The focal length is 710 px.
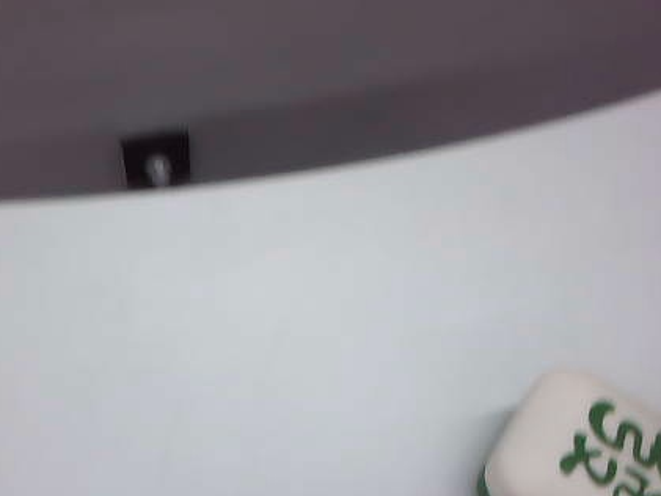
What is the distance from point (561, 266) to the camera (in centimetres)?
49.7

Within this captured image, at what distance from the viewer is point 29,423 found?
385 mm

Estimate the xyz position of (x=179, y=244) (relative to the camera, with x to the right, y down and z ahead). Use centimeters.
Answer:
(-10.1, -0.3, 47.2)

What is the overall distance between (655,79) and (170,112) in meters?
0.707

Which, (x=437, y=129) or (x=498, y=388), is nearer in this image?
(x=498, y=388)

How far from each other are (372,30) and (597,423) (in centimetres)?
61.6

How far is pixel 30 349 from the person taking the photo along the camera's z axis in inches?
16.26

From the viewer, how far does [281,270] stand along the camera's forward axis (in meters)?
0.468

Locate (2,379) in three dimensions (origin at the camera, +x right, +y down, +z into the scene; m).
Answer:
(-0.189, 0.076, 0.399)

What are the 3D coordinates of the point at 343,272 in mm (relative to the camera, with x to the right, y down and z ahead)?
(8, 16, 473)

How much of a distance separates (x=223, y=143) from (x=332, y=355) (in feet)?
1.889

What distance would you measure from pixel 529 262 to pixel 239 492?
0.818ft

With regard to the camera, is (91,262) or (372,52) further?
(372,52)

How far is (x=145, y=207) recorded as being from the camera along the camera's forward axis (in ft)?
1.598

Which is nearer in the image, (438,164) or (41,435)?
(41,435)

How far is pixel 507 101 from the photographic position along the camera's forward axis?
3.408 feet

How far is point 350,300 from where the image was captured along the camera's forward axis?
460mm

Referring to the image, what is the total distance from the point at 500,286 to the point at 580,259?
0.212ft

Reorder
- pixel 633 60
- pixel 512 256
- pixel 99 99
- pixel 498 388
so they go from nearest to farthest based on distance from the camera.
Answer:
pixel 498 388, pixel 512 256, pixel 99 99, pixel 633 60

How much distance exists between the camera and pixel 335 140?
3.306ft

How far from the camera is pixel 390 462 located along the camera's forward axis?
0.397m

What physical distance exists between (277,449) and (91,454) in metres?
0.101

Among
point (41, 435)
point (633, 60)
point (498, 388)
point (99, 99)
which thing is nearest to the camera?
point (41, 435)
